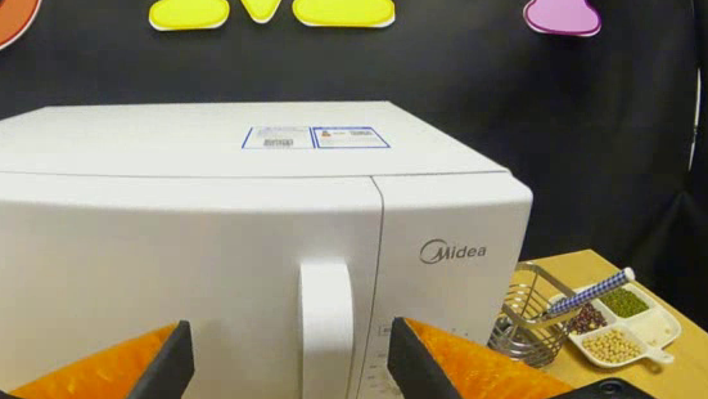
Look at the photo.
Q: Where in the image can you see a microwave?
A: (x=149, y=259)
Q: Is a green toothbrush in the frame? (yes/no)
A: No
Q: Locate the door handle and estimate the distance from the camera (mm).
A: (x=325, y=354), 154 mm
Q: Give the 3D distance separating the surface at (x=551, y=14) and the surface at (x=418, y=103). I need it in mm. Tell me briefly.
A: Measured in 3D, the distance from the surface at (x=551, y=14) to the surface at (x=418, y=103) is 280 mm.
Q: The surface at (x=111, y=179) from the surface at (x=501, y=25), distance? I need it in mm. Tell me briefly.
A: From the surface at (x=111, y=179) to the surface at (x=501, y=25) it is 560 mm.
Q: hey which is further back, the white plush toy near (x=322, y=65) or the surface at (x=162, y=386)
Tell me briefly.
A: There isn't a white plush toy in this view.
